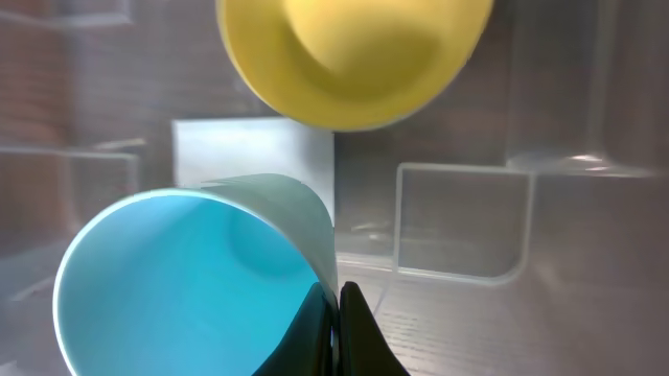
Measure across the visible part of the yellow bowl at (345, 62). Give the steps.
Real size ≈ 10.0 cm
Edge pixels: (235, 65), (462, 65)
Size in pixels = 462 − 235 = 227 px
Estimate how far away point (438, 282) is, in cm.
21.4
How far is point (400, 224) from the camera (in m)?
0.215
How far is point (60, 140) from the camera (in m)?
0.286
